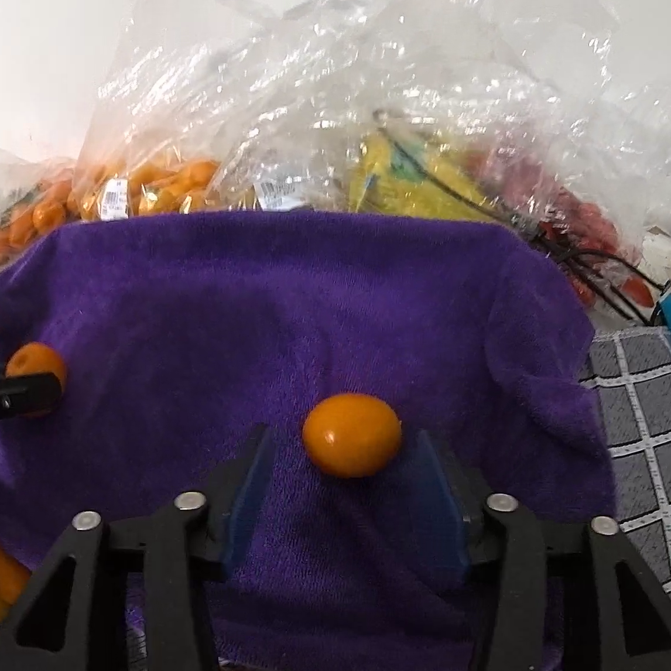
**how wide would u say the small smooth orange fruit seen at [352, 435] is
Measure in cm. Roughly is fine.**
About 4cm.

